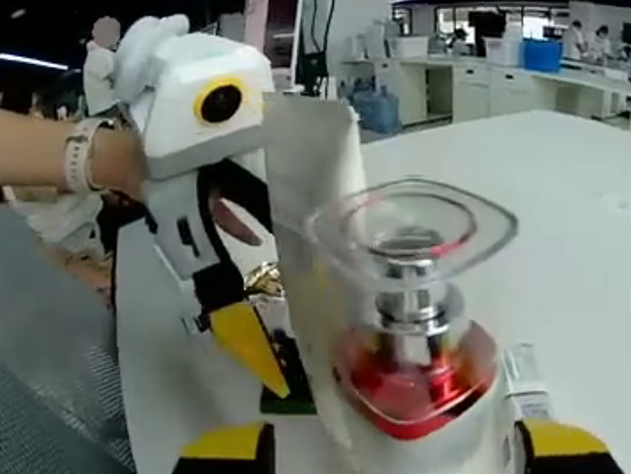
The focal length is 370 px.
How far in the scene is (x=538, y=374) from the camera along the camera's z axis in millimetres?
176

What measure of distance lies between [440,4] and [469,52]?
2283 millimetres

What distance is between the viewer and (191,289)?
0.37m

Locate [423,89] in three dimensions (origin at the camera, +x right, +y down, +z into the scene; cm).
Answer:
(104.2, -153.8, 350.7)

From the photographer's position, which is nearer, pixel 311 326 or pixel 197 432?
pixel 311 326

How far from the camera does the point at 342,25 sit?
3.75m

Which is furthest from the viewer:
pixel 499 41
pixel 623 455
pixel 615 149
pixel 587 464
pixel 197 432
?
pixel 499 41

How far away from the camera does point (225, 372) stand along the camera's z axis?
0.865 feet

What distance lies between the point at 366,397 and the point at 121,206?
148.8 centimetres

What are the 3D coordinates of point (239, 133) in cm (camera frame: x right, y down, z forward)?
(-4.2, -5.5, 19.4)

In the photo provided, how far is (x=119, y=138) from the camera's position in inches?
8.42

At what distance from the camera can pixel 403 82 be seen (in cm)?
343.0

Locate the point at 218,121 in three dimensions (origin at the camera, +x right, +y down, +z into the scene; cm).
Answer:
(-5.0, -5.7, 17.7)

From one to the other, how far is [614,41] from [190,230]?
18.332ft

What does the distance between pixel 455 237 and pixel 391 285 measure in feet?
0.05

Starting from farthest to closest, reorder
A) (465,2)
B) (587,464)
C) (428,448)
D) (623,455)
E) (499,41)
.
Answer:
(465,2)
(499,41)
(623,455)
(428,448)
(587,464)

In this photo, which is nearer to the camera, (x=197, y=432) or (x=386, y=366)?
(x=386, y=366)

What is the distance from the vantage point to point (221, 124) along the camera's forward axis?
18.0 centimetres

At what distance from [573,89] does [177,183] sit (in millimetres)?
3180

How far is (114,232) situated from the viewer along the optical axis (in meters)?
1.24

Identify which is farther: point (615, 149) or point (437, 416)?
point (615, 149)

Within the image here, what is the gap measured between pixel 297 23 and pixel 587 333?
0.63 meters

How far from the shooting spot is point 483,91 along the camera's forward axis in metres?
2.50
